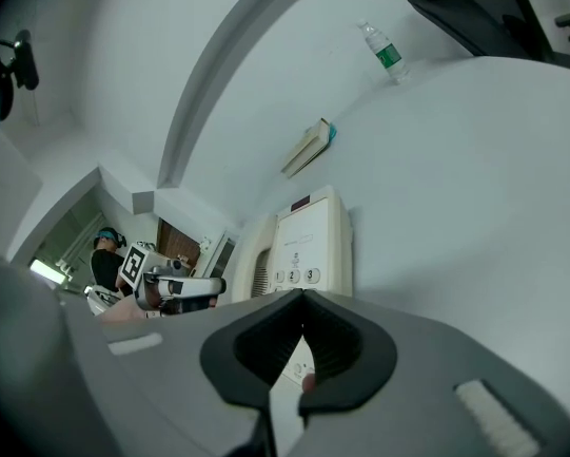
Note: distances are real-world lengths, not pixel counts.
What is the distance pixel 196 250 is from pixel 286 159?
2.151 meters

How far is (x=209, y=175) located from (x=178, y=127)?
1.458 feet

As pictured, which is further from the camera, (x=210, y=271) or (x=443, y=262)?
(x=210, y=271)

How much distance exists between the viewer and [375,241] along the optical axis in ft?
0.562

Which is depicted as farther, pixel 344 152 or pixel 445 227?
pixel 344 152

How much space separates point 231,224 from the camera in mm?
1623

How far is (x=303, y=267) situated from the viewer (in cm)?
16.2

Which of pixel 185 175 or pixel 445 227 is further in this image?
pixel 185 175

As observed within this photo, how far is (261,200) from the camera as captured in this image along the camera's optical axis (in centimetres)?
84.4

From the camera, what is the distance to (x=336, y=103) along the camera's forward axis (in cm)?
67.1

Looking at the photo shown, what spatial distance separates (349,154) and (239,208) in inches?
47.98

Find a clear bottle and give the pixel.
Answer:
(379,51)

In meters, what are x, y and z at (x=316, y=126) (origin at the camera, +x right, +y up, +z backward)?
(0.109, 0.374, -0.507)

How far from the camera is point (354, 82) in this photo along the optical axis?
1.874 feet

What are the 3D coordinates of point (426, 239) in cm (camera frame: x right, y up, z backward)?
(13.6, -1.3, -12.0)

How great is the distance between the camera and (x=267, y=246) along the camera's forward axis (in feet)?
0.745

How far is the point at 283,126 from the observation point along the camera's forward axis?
83.0 centimetres

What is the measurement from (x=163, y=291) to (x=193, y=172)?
1.351 metres
